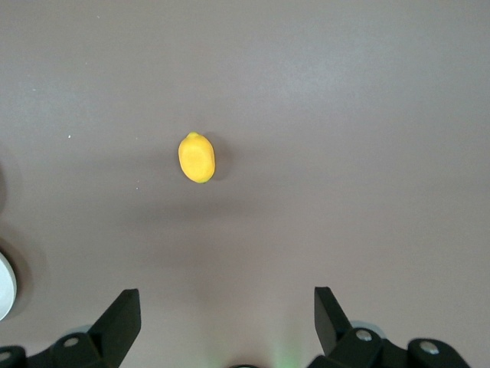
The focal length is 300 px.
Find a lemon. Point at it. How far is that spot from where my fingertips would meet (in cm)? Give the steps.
Where the fingertips would meet: pixel (227, 293), depth ≈ 16.4 cm
Lemon: pixel (196, 152), depth ≈ 50.2 cm
Ahead = object depth - fingertip depth = 50.2 - 16.4 = 33.8 cm
Right of the fingertips ≈ -7.5 cm
Down from the fingertips ≈ -11.4 cm
Distance = √(ahead² + right² + down²) = √(33.8² + (-7.5)² + (-11.4)²) = 36.5 cm
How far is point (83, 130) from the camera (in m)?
0.560
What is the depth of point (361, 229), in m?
0.582
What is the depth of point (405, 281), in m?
0.606
